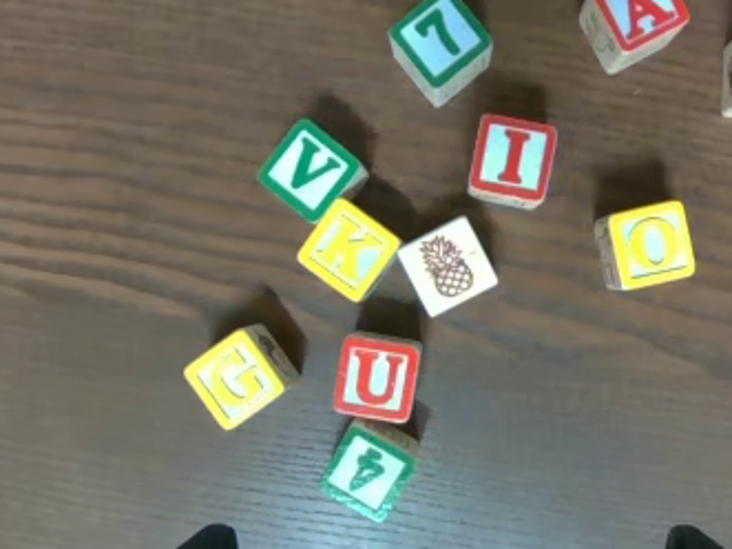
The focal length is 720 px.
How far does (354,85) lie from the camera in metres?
0.31

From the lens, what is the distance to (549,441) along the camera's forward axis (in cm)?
30.2

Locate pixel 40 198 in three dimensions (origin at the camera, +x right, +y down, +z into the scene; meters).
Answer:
(-0.139, -0.032, 0.329)

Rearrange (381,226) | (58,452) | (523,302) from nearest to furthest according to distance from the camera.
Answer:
(381,226) < (523,302) < (58,452)

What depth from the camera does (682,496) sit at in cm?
29.5

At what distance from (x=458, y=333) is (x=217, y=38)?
0.16m

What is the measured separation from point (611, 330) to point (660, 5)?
0.428 feet

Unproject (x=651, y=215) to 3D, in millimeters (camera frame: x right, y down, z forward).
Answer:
(110, -23, 268)

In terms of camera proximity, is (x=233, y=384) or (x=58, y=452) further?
(x=58, y=452)

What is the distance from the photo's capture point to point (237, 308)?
0.32m

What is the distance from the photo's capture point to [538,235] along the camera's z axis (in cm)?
30.3

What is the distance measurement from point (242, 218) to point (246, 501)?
12.3 centimetres

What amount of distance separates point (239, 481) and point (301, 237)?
11.0 cm

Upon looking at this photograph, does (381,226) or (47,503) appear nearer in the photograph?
(381,226)

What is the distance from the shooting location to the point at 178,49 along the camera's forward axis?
1.055ft

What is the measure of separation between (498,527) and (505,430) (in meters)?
0.04

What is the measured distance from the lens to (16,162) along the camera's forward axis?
33.0cm

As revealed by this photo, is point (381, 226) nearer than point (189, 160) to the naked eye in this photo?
Yes

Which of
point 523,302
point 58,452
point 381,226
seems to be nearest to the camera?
point 381,226

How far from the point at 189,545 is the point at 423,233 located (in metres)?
0.23

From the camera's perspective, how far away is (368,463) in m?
0.28

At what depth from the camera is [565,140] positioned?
301mm

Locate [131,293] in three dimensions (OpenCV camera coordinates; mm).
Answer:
(-100, 9, 324)
